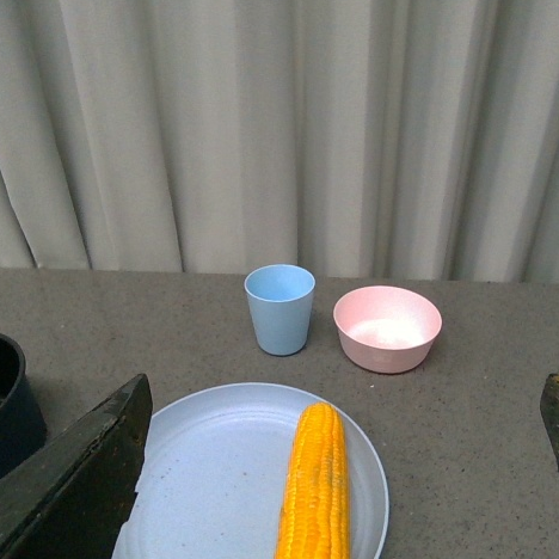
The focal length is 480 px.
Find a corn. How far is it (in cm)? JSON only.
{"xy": [314, 523], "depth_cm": 31.4}
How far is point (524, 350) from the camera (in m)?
0.553
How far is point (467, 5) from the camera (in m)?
0.523
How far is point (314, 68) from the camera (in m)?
0.589
